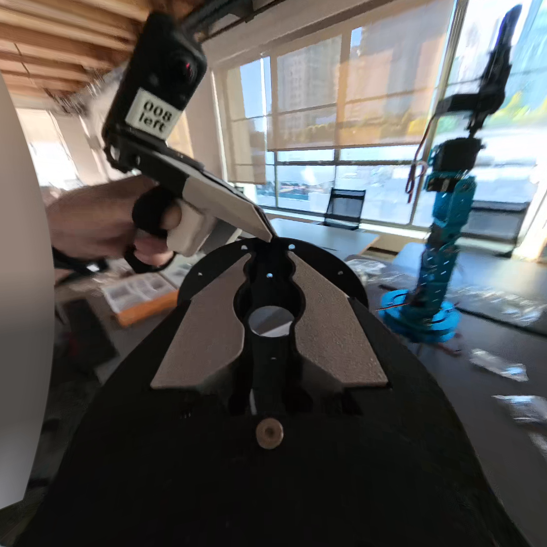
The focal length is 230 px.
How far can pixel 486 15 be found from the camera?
219.9 centimetres

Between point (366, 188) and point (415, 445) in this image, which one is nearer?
point (415, 445)

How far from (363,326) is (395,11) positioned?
3.998m

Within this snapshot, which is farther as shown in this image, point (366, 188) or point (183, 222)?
point (366, 188)

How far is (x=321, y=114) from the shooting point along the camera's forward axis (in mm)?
3440

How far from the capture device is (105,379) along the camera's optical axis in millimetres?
799

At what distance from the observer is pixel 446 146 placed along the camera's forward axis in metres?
0.301

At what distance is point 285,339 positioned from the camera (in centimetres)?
20.8

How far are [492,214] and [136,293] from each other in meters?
2.707

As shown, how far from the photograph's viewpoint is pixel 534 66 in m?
2.161

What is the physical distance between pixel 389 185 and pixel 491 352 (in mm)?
3458

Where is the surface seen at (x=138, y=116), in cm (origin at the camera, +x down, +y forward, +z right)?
(-13.0, 19.0, -11.1)

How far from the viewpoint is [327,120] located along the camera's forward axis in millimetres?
3418

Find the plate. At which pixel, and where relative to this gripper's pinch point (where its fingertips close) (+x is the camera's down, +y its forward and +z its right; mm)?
[321,256], offset (1, 5, 35)

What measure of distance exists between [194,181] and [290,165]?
14.557ft

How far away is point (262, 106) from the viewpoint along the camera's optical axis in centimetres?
391.6

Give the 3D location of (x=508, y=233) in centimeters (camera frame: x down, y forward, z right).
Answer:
(-32.3, 186.5, 190.7)

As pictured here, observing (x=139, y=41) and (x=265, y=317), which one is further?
(x=265, y=317)
